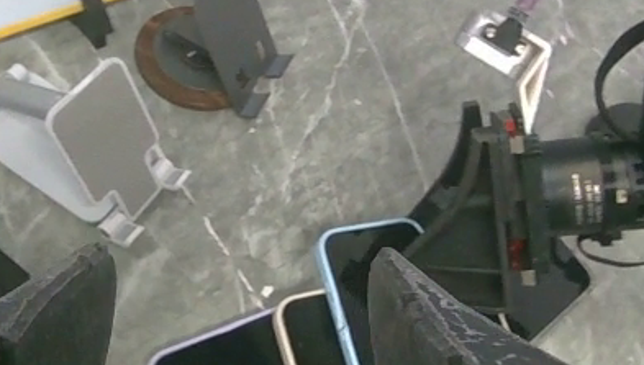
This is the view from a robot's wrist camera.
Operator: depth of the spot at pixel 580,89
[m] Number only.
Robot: 0.649
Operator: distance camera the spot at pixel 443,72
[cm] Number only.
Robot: 60.2
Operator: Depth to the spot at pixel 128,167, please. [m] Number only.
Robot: 0.423
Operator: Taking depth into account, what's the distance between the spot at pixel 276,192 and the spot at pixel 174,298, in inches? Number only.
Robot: 4.2
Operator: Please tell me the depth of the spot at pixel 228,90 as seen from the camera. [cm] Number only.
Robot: 48.8
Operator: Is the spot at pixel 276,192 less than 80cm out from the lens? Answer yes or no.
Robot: yes
